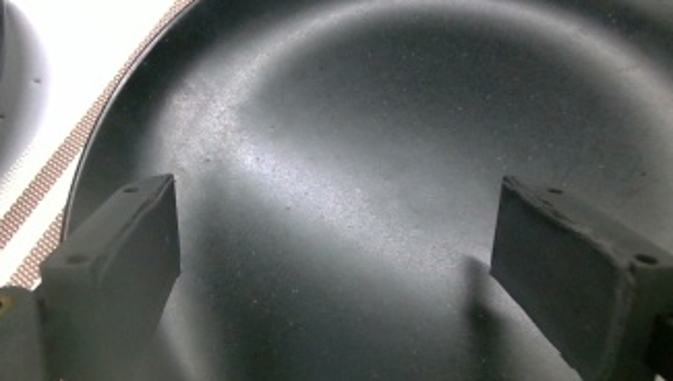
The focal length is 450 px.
camera to the spot at <628, 9> distance pls
a) 145 mm b) 27 mm c) 47 mm d) 82 mm
a)
When you look at this photo, can you tell me which of the two, the spot at <131, 208> or the spot at <284, 348>, is positioned farther away from the camera that took it?
a) the spot at <284, 348> b) the spot at <131, 208>
a)
please estimate depth for the spot at <400, 361>
a) 270 mm b) 578 mm c) 126 mm
c)
